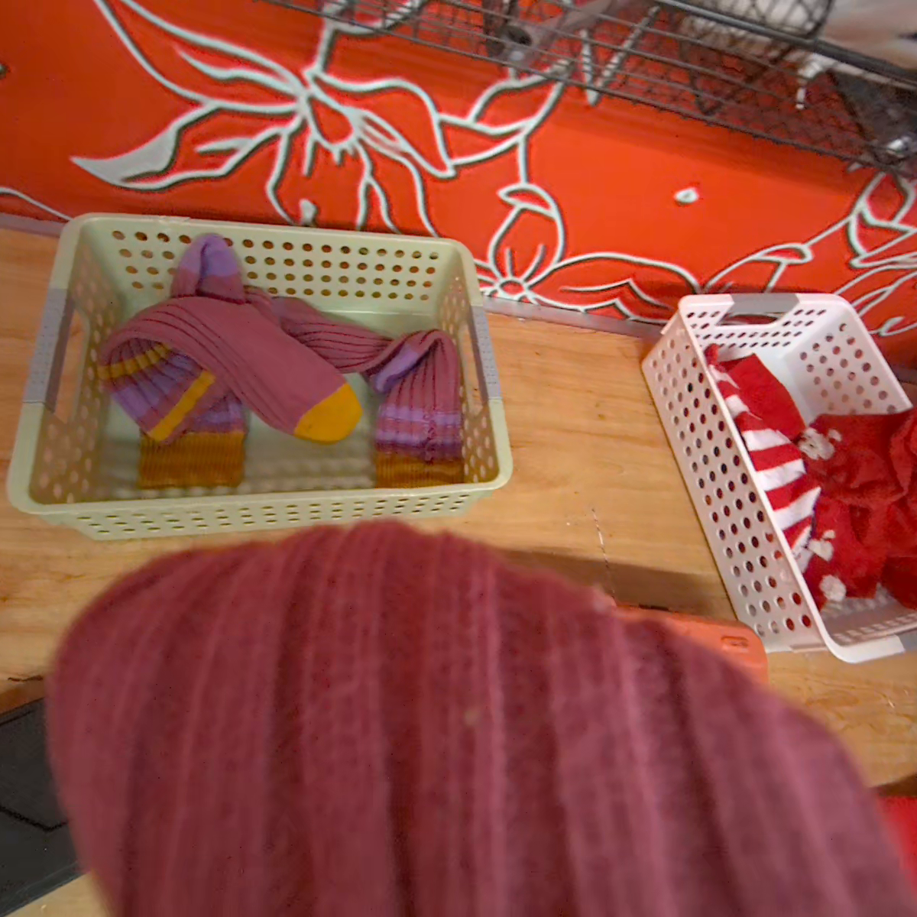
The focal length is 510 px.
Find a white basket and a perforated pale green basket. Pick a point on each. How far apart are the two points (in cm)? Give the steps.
White basket: pixel (818, 348), depth ≈ 54.4 cm
Perforated pale green basket: pixel (400, 284), depth ≈ 45.9 cm
Difference across the image ≈ 43.6 cm
Depth difference = 54.4 - 45.9 = 8.5 cm
Straight-line distance = √(difference across the image² + depth difference²) = √(43.6² + 8.5²) = 44.4 cm
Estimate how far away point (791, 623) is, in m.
0.382
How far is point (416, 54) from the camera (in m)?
0.357
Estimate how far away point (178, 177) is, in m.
0.434
